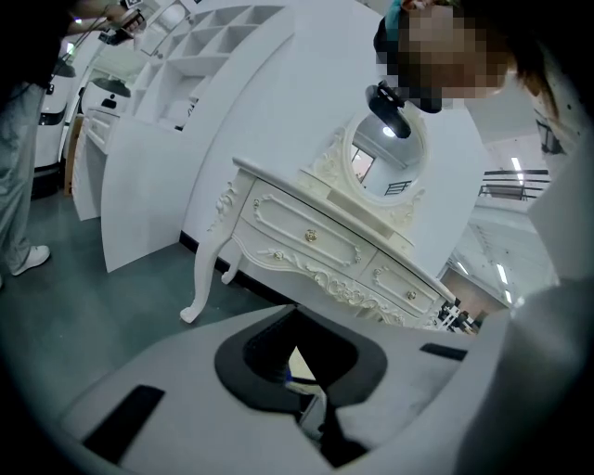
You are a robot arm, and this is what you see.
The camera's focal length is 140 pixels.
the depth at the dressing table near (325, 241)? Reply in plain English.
Its depth is about 0.371 m.
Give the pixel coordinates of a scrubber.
No scrubber in view, so I can't say.
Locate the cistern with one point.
I can't spot any cistern.
